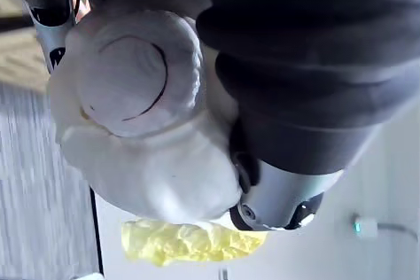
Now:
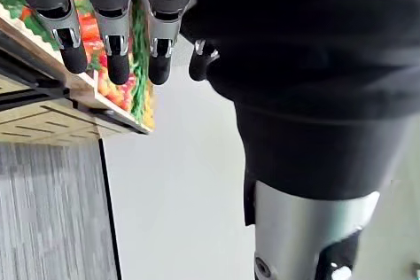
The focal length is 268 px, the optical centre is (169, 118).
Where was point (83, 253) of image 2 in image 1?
[63, 195]
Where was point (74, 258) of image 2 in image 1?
[55, 197]
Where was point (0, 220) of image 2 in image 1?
out of view
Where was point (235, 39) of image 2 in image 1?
on the gripper
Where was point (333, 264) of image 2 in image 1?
on the gripper
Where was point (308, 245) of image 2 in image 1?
on the gripper
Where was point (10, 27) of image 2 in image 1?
out of view
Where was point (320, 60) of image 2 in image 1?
on the gripper
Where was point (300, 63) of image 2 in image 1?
on the gripper
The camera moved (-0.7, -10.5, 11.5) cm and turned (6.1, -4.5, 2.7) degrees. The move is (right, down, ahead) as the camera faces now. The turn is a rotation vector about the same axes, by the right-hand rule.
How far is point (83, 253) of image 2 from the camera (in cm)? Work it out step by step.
Same point in image 1: (63, 195)
Lens distortion: small
With the camera's turn undone = (63, 195) rotated by (-6.1, 4.5, -2.7) degrees = (88, 229)
Shift in y = 229 - 253 = -24 px
Pixels from centre = 229 - 118 = 111 px
Depth = (focal length × move down - pixels from centre × move ahead) / shift = (268 × (-10.5) - 111 × 11.5) / (-24) = (-2814 - 1276.5) / (-24) = -4090.5 / (-24) = 170.4 cm
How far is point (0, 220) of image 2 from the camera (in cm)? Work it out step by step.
Same point in image 1: out of view, so can't triangulate
Depth ≈ 107.2 cm
